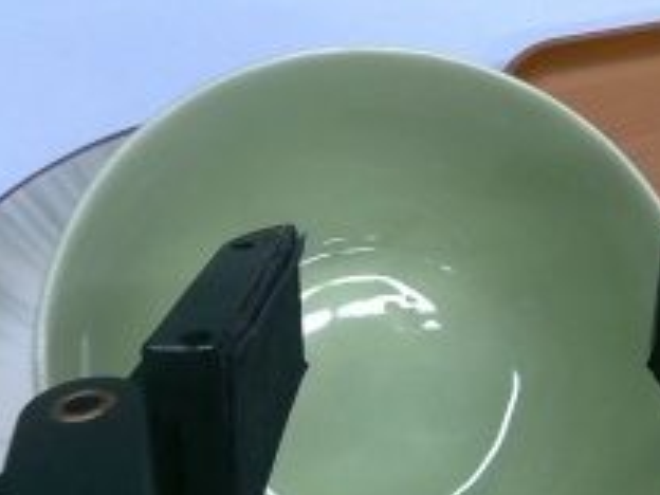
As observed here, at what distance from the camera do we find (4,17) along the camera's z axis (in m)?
0.241

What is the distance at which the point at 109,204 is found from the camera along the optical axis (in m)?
0.135

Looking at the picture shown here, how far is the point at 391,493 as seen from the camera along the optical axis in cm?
16.7

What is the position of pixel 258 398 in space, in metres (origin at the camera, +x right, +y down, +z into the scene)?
(-0.008, 0.017, 0.081)

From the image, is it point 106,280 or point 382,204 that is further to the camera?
point 382,204

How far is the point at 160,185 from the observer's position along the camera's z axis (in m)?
0.147

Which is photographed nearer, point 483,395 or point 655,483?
point 655,483

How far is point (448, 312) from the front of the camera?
19.1 cm

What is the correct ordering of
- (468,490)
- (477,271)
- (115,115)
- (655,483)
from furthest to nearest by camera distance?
(115,115) → (477,271) → (468,490) → (655,483)

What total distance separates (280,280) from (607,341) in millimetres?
94

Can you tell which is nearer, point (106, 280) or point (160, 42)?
point (106, 280)

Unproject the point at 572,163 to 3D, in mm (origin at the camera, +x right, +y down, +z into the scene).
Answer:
(55, -19, 149)

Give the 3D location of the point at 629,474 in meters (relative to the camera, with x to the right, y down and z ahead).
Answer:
(0.059, 0.044, 0.128)

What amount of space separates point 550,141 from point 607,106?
0.099 meters

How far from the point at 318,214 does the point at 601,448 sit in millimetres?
88

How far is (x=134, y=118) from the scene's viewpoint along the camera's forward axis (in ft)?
0.741

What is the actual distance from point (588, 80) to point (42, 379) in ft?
0.660

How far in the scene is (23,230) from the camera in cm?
18.1

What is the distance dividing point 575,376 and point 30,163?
16.8 cm

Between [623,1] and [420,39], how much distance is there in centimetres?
8.6

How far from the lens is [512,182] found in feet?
0.533

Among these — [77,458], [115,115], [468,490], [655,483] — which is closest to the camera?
[77,458]

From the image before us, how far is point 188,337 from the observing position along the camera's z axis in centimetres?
7.5
